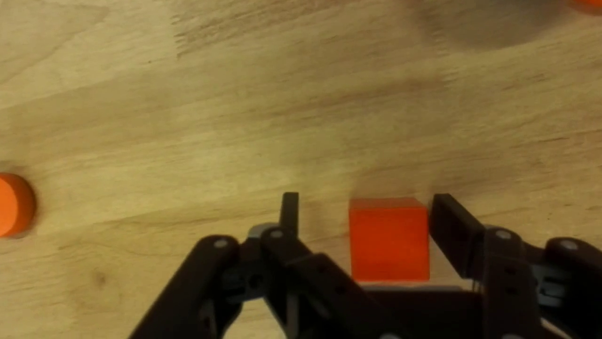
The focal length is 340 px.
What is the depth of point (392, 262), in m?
0.147
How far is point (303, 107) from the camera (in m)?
0.177
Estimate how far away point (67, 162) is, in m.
0.198
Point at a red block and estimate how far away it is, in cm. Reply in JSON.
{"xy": [389, 243], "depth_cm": 14.6}
